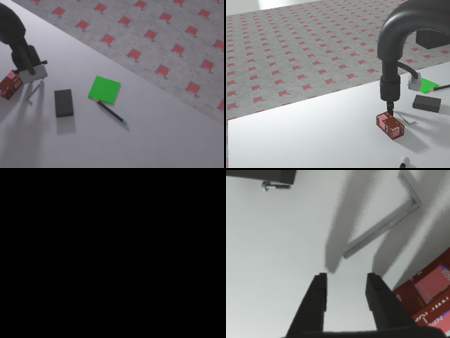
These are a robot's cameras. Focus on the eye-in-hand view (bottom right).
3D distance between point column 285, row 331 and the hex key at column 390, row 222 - 0.14 meters
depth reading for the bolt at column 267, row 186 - 0.10 meters
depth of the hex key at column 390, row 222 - 0.10 meters
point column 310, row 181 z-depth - 0.10 meters
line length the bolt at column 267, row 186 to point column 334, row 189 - 0.05 meters
